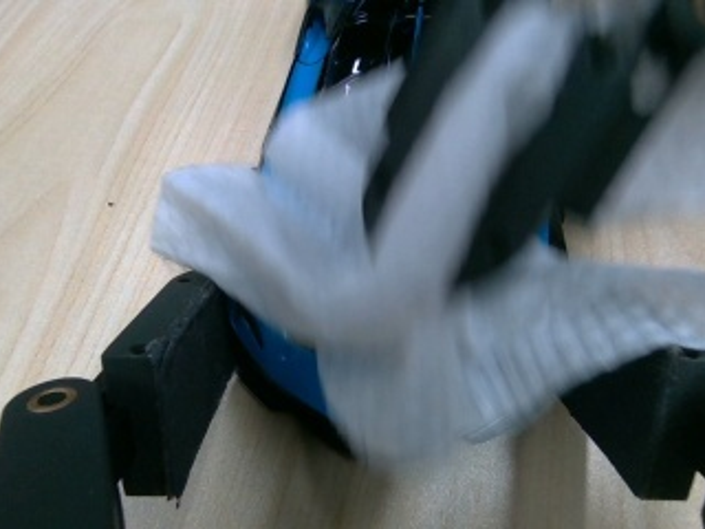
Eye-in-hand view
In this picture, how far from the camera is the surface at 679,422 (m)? 0.062 metres
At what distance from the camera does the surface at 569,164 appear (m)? 0.061 metres
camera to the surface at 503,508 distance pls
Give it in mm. 93 millimetres
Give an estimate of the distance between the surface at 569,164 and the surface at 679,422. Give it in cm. 3.6 centimetres
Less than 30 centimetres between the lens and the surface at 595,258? yes
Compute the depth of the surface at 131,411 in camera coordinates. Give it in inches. 2.4 inches
